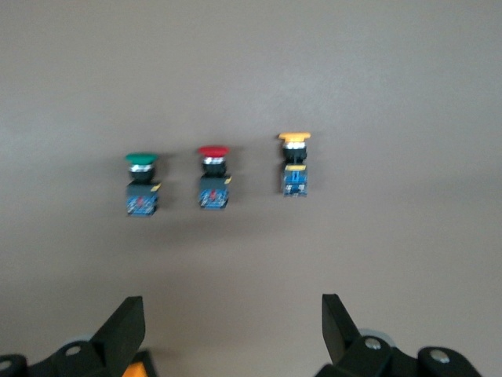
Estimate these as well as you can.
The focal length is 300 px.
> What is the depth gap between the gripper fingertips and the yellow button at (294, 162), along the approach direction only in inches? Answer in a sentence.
The yellow button at (294, 162) lies ahead of the gripper tips, along the gripper axis, by 8.9 inches.
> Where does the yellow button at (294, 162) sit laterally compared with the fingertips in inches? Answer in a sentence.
In the left-right direction, the yellow button at (294, 162) is displaced from the claw by 2.6 inches right.
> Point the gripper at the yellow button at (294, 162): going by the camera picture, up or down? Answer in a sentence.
In the gripper's camera frame, the direction toward the yellow button at (294, 162) is up.
